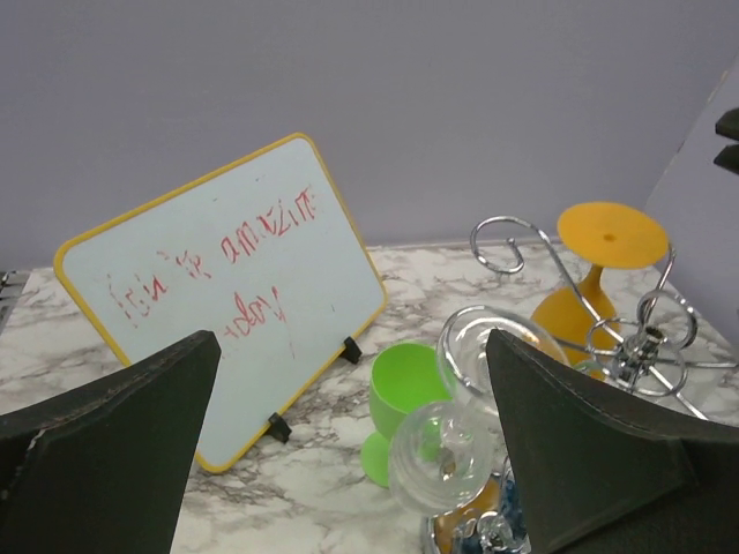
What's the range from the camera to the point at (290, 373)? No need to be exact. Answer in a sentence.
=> In this image, the depth of the point at (290, 373) is roughly 555 mm.
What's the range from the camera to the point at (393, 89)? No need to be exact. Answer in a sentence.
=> In this image, the depth of the point at (393, 89) is roughly 647 mm.
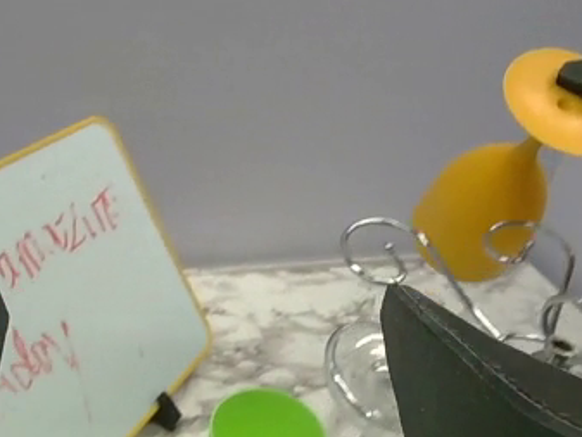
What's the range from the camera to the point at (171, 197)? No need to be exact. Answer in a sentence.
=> In this image, the depth of the point at (171, 197) is roughly 829 mm.
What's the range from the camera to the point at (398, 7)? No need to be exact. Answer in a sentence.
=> In this image, the depth of the point at (398, 7) is roughly 800 mm.
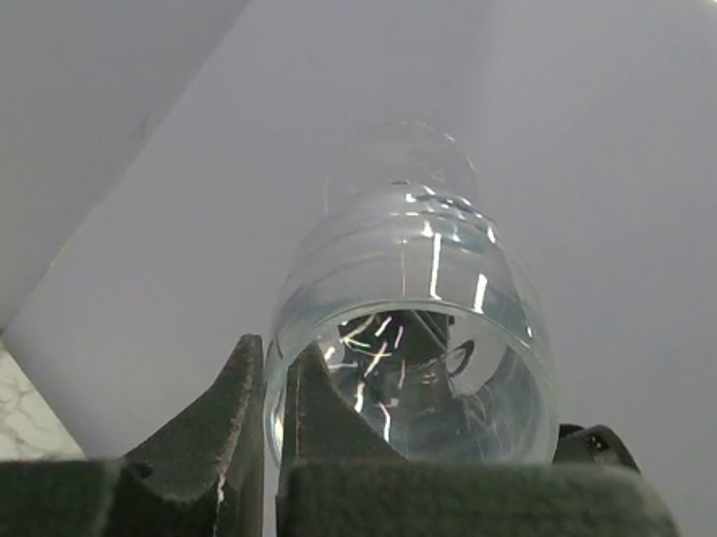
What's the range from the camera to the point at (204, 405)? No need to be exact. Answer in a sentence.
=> In this image, the depth of the point at (204, 405) is roughly 100 mm.
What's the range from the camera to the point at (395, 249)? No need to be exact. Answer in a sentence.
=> In this image, the depth of the point at (395, 249) is roughly 152 mm.
